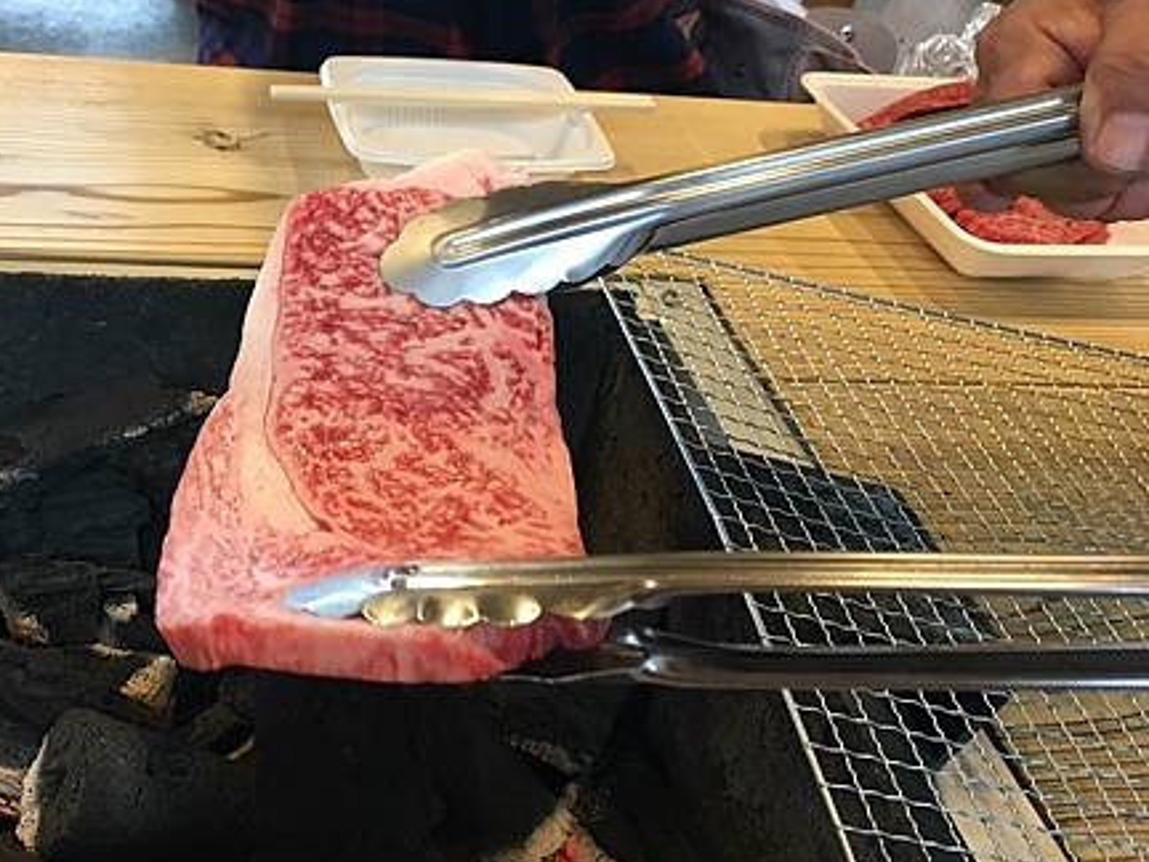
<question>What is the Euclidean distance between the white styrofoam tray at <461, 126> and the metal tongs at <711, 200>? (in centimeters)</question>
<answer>34.4 centimetres</answer>
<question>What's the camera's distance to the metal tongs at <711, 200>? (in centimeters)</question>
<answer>79.2 centimetres</answer>
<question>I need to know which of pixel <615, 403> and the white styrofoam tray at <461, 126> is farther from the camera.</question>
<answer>the white styrofoam tray at <461, 126></answer>
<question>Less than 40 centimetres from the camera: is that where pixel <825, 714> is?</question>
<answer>no</answer>
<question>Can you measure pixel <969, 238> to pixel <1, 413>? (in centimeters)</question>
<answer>46.0 centimetres</answer>
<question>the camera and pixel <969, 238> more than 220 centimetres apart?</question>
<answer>no</answer>
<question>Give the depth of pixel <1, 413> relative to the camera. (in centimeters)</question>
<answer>94.7 centimetres</answer>
